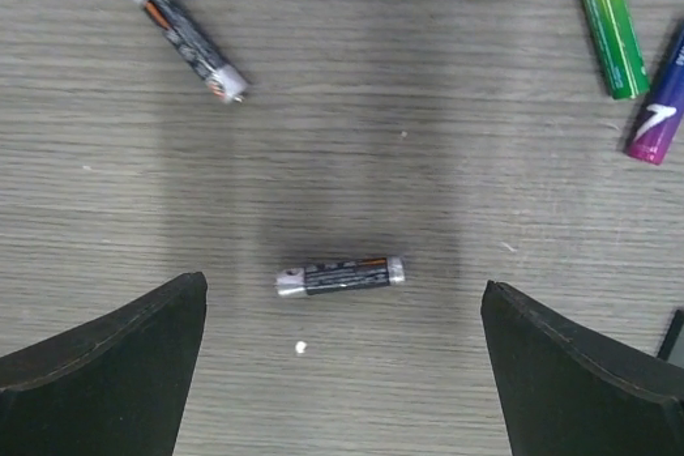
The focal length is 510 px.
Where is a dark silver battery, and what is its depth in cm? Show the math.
Pixel: (383, 271)
Opposite edges: (276, 284), (404, 269)
Size in pixels = sqrt((404 - 276)^2 + (284 - 269)^2) = 129 px
True size ≈ 4.4 cm
Distance = focal length * true size / size in pixels = 510 * 4.4 / 129 = 17.4 cm
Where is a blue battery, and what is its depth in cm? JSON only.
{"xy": [670, 97], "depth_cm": 14.8}
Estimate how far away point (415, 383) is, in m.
0.19
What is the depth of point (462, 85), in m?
0.16
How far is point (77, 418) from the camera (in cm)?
8.3
